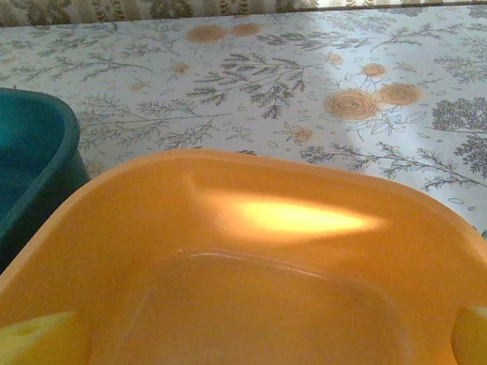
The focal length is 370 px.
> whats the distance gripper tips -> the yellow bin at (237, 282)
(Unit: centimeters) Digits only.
9.2
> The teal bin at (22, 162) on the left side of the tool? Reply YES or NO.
YES.
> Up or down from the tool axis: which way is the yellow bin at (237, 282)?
down
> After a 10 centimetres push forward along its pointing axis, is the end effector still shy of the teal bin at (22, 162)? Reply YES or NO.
YES.
